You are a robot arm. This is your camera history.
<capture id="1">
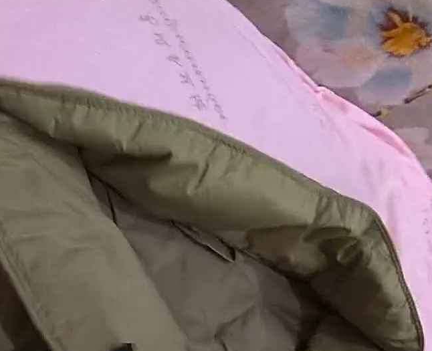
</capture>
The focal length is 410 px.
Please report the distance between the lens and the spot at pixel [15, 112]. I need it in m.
Its depth is about 0.110 metres.
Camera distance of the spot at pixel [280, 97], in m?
0.372 metres, roughly.
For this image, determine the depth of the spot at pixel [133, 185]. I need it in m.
It's about 0.154 metres away.
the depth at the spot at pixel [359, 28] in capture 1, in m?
About 0.431 metres.
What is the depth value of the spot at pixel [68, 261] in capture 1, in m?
Around 0.108 metres.
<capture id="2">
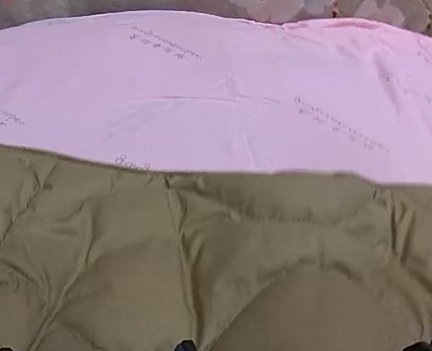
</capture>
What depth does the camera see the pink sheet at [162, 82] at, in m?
I'd estimate 0.432 metres.
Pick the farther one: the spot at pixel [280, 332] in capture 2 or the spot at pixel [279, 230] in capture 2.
The spot at pixel [279, 230] in capture 2 is the farther one.
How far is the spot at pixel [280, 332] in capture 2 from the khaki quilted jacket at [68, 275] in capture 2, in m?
I get 0.076 metres.
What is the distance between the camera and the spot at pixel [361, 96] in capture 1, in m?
Around 0.521 metres.
